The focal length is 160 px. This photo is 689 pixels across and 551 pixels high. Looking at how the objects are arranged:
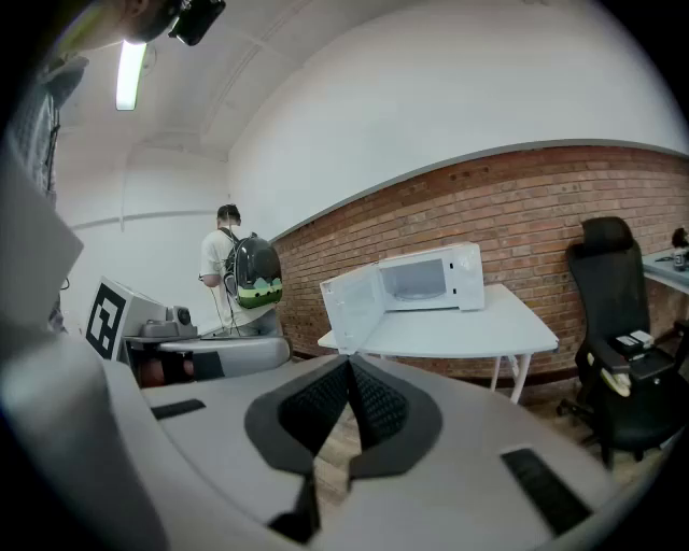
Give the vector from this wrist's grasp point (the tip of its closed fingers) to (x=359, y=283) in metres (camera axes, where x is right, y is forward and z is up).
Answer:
(0.055, 0.502, 0.017)

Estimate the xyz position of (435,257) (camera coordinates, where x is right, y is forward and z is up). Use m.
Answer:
(0.358, 0.606, 0.065)

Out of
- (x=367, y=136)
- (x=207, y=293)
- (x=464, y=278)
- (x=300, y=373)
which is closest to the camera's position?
(x=300, y=373)

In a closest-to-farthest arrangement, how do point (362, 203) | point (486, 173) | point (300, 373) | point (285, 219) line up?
1. point (300, 373)
2. point (486, 173)
3. point (362, 203)
4. point (285, 219)

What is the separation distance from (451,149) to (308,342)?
2169mm

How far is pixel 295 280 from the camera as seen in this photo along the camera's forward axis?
5.657 feet

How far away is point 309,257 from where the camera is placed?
4.986 feet

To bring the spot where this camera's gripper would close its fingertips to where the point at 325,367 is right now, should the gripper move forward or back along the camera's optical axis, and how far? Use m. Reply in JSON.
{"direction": "back", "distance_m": 0.022}

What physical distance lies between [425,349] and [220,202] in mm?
2876

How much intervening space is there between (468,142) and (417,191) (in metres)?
0.391

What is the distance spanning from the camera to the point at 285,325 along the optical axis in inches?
82.42

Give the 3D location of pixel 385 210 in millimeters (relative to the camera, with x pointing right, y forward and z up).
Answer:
(259, 1009, 416)

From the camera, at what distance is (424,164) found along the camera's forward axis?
700mm

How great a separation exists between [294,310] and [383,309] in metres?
1.384

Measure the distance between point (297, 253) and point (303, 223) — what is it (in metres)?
0.378

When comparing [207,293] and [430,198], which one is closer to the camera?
[430,198]

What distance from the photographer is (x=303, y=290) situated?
1.680 metres

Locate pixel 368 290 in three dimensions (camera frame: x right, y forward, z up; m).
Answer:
(0.093, 0.672, -0.067)

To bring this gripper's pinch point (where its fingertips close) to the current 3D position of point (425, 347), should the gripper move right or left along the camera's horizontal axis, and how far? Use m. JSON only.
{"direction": "right", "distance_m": 0.252}

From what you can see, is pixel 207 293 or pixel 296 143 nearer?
pixel 296 143

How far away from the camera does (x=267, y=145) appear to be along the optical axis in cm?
136.1

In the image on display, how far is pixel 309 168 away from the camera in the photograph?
111.7cm

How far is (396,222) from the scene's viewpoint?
986 millimetres

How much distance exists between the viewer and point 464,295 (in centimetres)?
55.0

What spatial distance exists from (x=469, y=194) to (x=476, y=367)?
1084 mm

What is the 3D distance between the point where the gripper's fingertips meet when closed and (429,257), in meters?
0.629

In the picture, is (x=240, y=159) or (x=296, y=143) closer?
(x=296, y=143)
